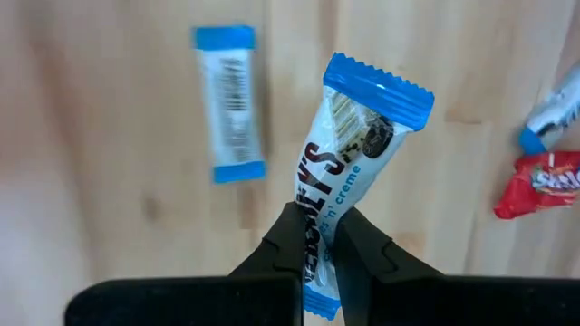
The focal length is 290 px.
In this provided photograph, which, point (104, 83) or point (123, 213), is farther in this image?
point (123, 213)

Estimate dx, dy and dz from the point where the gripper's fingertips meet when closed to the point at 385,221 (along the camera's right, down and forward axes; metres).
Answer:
(0.065, 0.026, 0.126)

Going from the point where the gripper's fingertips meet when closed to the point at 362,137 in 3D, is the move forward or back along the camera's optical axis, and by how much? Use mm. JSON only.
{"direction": "back", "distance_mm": 27}

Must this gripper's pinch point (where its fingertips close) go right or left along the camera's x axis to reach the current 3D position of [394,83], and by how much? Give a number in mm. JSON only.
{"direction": "right", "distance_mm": 18}

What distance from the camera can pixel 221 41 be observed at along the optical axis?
0.171m

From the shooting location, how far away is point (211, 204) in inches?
8.15

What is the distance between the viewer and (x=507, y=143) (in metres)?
0.234

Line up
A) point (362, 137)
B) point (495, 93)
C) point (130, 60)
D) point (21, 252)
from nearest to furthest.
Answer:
point (362, 137) < point (130, 60) < point (21, 252) < point (495, 93)

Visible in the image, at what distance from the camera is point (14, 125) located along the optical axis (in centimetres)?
17.2

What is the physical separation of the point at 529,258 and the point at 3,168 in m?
0.424

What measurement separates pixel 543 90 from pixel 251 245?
0.839 feet

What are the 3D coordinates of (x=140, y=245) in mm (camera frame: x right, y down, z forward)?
(-108, 57, 207)

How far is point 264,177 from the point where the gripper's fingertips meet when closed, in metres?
0.103

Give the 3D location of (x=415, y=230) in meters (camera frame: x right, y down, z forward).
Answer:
(0.102, 0.054, 0.244)

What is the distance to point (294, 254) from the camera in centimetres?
6.8

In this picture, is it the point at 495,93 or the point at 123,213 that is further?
the point at 495,93

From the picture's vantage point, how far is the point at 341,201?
3.48 inches

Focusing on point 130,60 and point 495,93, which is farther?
point 495,93

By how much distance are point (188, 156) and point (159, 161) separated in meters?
0.019

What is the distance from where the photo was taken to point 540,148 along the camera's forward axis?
23.0 centimetres

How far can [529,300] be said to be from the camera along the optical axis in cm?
3.6

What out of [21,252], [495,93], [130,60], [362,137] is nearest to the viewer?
[362,137]

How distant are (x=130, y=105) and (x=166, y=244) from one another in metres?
0.099

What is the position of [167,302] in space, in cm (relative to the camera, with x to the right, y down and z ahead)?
(-1.5, 1.7, 3.6)

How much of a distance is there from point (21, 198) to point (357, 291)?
0.727ft

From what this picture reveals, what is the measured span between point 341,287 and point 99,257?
0.199m

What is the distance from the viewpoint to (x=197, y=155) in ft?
0.641
